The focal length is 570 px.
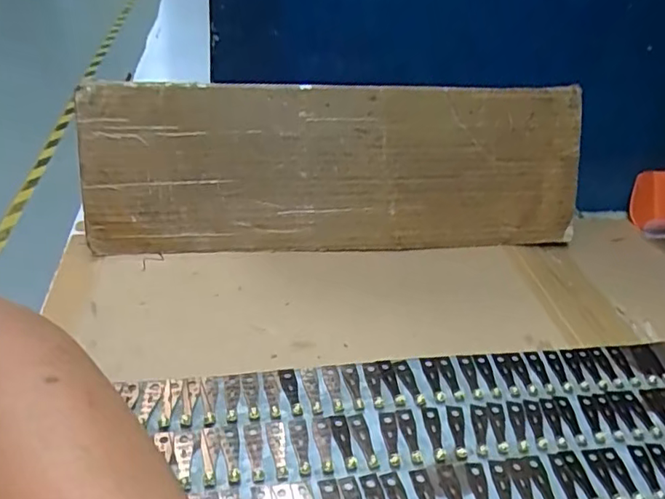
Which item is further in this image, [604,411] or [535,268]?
[535,268]

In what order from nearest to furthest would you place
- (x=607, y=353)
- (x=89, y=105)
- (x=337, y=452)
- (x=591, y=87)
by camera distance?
(x=337, y=452) → (x=607, y=353) → (x=89, y=105) → (x=591, y=87)

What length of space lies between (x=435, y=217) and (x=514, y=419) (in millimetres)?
214

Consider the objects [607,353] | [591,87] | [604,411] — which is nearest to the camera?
[604,411]

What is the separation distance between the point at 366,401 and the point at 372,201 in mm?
202

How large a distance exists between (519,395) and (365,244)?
0.639 ft

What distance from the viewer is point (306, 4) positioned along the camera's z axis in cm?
41.9

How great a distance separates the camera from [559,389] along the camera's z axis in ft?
1.149

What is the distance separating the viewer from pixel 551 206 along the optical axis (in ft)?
1.703

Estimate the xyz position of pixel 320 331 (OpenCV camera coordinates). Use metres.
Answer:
(-0.009, 0.059, 0.408)

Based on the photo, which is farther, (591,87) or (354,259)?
(591,87)

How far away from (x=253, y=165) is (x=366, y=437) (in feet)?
0.854

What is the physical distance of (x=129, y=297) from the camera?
415mm

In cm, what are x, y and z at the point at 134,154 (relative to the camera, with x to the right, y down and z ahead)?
(-15.9, -7.6, 45.3)

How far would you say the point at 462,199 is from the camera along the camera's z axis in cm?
50.6

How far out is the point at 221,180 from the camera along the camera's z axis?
1.559 ft

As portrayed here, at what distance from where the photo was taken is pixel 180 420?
1.014 feet

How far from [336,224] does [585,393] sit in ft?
0.762

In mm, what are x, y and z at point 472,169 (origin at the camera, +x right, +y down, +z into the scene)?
(125, -71, 505)

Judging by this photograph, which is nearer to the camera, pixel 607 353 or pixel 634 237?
pixel 607 353

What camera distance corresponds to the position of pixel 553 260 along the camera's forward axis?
513 mm

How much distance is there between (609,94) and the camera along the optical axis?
548 millimetres

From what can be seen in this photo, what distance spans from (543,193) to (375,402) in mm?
290
